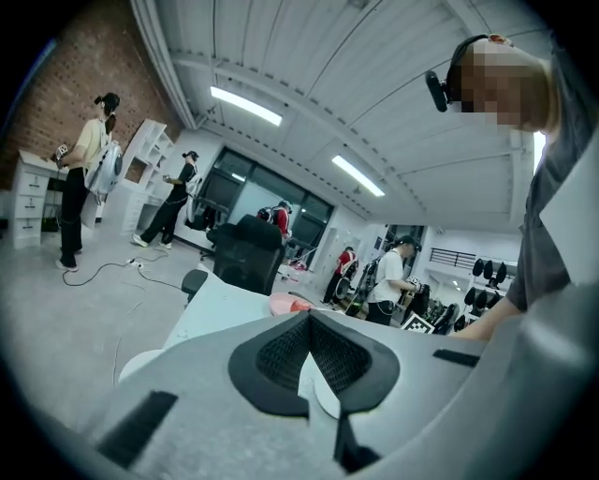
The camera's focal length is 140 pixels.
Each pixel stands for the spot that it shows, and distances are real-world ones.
distance from point (389, 142) to point (249, 130) is roughly 9.4 ft
In camera coordinates, point (236, 214) has a depth of 11.3 ft.
Checking point (249, 130) against point (316, 254), the farther from the camera turns out to be point (316, 254).
Measured from the camera, point (292, 249) is 13.4 ft away.
Looking at point (320, 167) and point (389, 142), what sits nearer the lens is point (389, 142).
